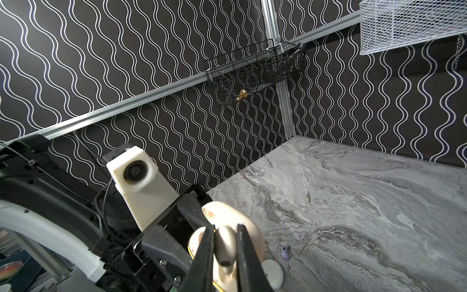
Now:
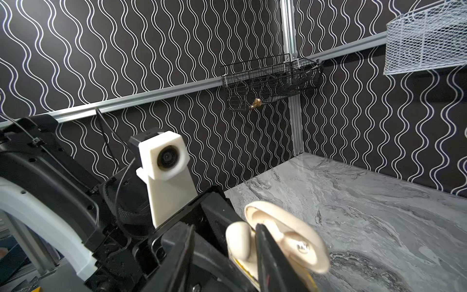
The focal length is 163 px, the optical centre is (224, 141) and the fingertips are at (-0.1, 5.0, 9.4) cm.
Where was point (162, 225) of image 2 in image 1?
[146, 229]
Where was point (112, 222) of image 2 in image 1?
[112, 230]
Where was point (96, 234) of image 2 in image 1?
[101, 241]
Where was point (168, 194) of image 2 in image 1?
[145, 202]
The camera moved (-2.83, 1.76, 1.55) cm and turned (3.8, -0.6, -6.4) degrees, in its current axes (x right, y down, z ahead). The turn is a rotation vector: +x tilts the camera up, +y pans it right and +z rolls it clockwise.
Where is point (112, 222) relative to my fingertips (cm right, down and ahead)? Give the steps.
Same point in image 1: (112, 230)
Lens distortion: small
Corrected for the turn = (112, 230) rotated by (-3.8, 0.6, 6.4) degrees = (100, 230)
Parallax in x = 100 - 112 = -12 px
Pixels from centre = 100 - 224 = -124 px
Depth = (focal length × move right - pixels from centre × move ahead) / parallax = (163 × (-2.83) - (-124) × 1.55) / (-12) = (-461.29 - (-192.2)) / (-12) = -269.09 / (-12) = 22.4 cm
Right of the camera ≈ -15.4 cm
Down from the camera ≈ 10.4 cm
Offset = (right, down, depth) - fingertips = (-15.4, 10.4, 22.4) - (-0.1, 5.0, 9.4) = (-15.3, 5.4, 13.0) cm
If I closed now, would that point be between the fingertips? no
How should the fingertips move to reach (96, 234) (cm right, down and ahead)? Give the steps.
Same point in image 1: (101, 241)
Lens distortion: small
Corrected for the turn = (101, 241) rotated by (-3.8, 0.6, 6.4) degrees = (87, 241)
Parallax in x = 87 - 96 = -9 px, too small to triangulate
Estimated depth ≈ 21.8 cm
Right of the camera ≈ -17.2 cm
Down from the camera ≈ 11.7 cm
Offset = (right, down, depth) - fingertips = (-17.2, 11.7, 21.8) - (-0.1, 5.0, 9.4) = (-17.1, 6.7, 12.4) cm
If I closed now, would that point be between the fingertips? no
